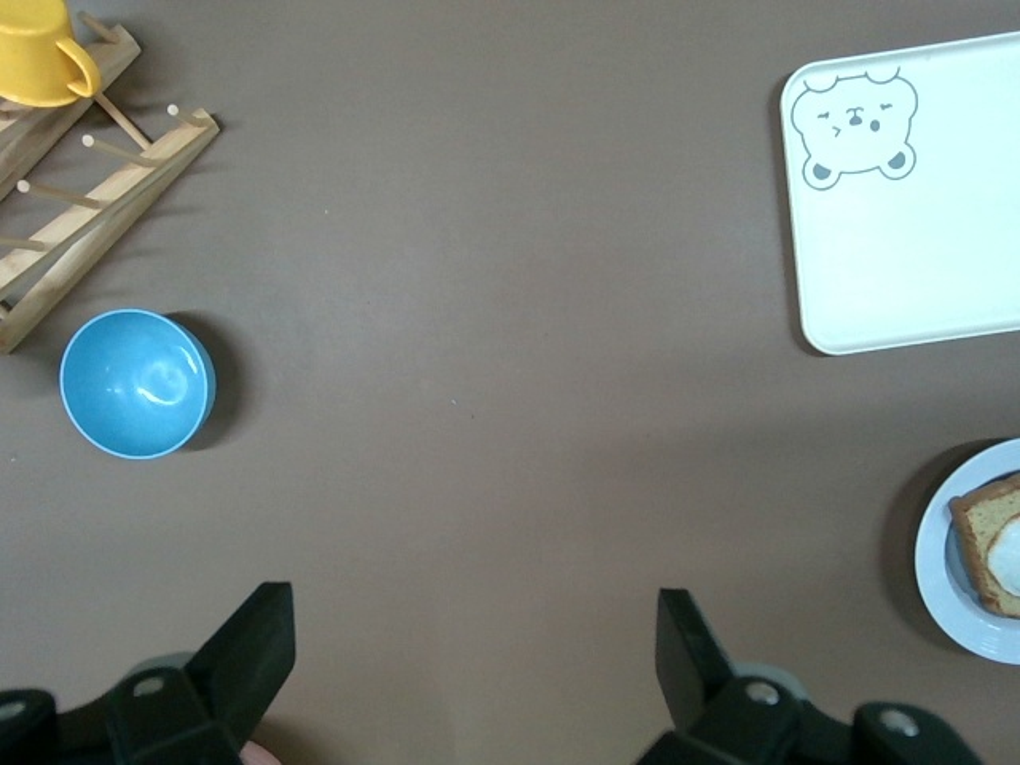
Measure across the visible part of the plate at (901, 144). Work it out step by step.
Actual span ≈ 26.8 cm
Opposite edges: (897, 51), (925, 341)
Span in pixels = √((925 - 897)² + (341 - 51)²) = 291 px
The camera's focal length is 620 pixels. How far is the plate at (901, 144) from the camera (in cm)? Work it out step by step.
Depth = focal length · actual span / span in pixels = 620 · 26.8 / 291 = 57.1 cm
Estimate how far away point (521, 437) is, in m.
0.60
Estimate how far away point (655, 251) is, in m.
0.58
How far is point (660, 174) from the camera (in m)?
0.58
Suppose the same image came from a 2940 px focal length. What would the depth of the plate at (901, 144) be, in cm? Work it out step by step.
Depth = focal length · actual span / span in pixels = 2940 · 26.8 / 291 = 270.8 cm
